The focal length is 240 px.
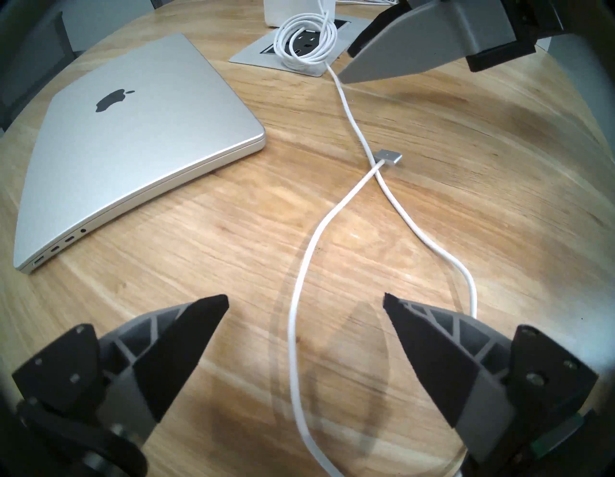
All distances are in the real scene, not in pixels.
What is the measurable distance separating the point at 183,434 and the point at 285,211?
136 millimetres

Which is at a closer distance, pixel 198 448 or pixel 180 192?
pixel 198 448

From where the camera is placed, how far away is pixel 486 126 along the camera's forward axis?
20.4cm

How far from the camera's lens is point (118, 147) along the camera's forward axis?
0.534ft

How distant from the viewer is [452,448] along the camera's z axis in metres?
0.091

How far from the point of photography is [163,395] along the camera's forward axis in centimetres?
6.3

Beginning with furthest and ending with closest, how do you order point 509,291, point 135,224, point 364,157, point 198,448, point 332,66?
point 332,66
point 364,157
point 135,224
point 509,291
point 198,448

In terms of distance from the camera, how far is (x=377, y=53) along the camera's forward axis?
0.094m

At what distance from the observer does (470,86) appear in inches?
9.51

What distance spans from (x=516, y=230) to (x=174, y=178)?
0.807ft

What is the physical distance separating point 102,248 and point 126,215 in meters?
0.028

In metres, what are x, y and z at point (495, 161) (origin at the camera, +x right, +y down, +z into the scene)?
(0.166, -0.065, 0.180)

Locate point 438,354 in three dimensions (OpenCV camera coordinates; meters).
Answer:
(0.043, 0.038, 0.070)

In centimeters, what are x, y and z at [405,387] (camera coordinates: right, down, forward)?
(5.0, 7.5, 10.7)

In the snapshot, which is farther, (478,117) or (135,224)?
(478,117)

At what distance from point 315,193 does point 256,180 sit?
0.044 m

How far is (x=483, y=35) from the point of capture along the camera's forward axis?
6.6cm

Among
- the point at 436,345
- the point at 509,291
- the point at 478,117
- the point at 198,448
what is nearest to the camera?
the point at 436,345

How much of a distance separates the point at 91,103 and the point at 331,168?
27.2cm

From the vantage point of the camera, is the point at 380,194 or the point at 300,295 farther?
the point at 380,194

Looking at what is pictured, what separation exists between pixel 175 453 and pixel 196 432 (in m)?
0.017

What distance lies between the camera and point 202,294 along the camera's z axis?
5.03 inches

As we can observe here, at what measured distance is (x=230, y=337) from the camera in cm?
11.8
